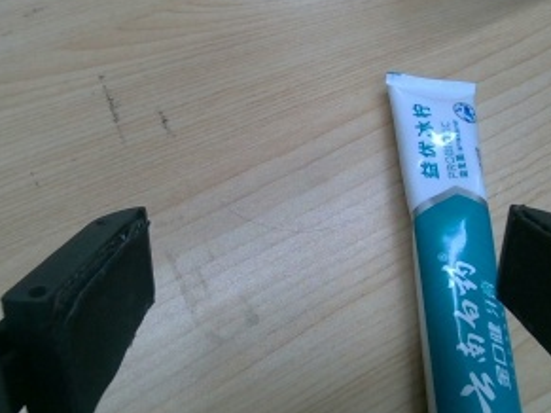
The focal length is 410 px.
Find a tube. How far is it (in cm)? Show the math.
Location: (455, 281)
Opposite edges: (414, 257), (494, 246)
Apparent size = sqrt((494 - 414)**2 + (257 - 246)**2) = 81 px
Actual size ~ 3.2 cm
Depth = focal length * actual size / apparent size = 410 * 3.2 / 81 = 16.2 cm
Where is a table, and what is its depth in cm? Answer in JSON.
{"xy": [258, 118], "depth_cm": 20.0}
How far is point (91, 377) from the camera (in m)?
0.070
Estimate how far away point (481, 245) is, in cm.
16.1
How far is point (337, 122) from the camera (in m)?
0.202
